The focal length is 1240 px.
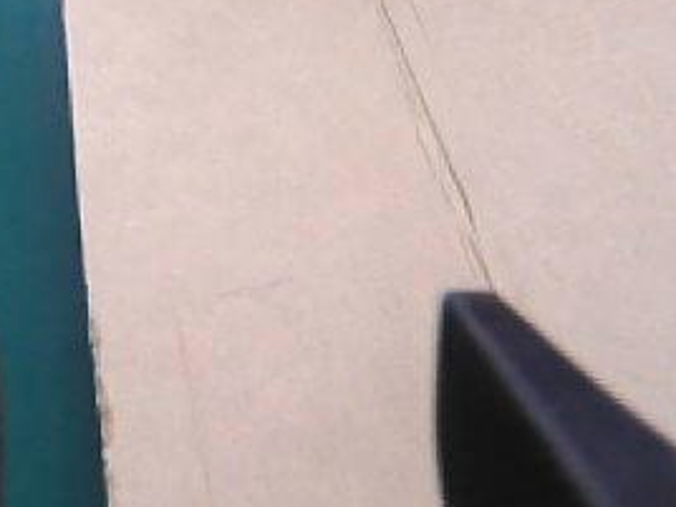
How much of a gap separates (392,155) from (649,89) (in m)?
0.075

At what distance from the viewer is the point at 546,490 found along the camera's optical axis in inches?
3.71

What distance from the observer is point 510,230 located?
13.06 inches

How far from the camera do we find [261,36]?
36.8 cm

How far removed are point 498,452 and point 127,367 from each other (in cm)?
19.4

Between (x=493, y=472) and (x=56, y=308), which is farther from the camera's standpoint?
(x=56, y=308)

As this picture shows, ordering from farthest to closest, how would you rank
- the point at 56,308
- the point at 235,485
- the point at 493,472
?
1. the point at 56,308
2. the point at 235,485
3. the point at 493,472

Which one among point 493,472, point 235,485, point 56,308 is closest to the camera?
point 493,472

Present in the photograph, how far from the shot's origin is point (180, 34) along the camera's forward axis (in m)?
0.362

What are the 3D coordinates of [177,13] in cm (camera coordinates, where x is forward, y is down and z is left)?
(36.7, -7.2, 4.8)

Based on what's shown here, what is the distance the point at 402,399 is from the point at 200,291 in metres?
0.054

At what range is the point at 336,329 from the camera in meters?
0.306

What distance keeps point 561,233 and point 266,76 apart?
93 mm

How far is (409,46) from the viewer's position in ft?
1.230

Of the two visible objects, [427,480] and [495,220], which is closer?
[427,480]

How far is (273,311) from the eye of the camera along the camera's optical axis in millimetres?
305

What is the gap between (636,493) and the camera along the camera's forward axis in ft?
0.286

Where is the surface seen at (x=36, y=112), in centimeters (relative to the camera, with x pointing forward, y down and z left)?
(37.3, -4.2, 9.2)

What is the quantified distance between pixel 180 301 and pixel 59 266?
0.165 feet

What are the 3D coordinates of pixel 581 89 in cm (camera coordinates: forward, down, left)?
(36.0, -4.7, -6.9)

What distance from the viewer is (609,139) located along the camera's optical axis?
1.140ft

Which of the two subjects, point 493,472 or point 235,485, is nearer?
point 493,472

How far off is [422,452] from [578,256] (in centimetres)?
7.2
